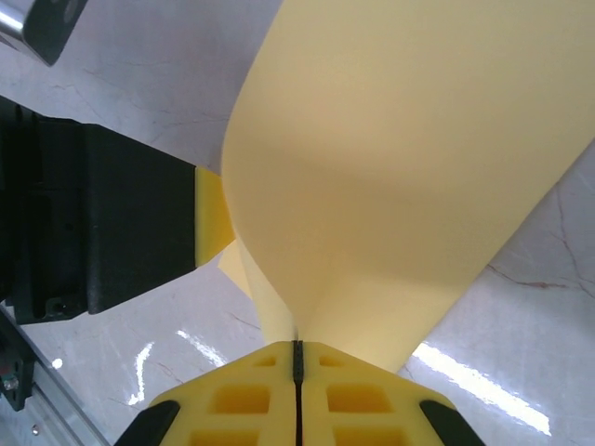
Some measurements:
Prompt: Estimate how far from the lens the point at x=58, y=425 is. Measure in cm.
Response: 32.1

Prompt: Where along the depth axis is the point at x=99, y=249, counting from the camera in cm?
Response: 11.4

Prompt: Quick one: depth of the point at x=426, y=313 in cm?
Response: 13.4

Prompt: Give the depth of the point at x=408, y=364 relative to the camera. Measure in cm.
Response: 14.1

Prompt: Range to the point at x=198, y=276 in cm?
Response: 20.1

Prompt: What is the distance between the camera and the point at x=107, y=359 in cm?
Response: 26.4

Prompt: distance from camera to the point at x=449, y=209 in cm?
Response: 12.6

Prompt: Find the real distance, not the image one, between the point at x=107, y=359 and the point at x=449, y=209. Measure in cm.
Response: 25.7

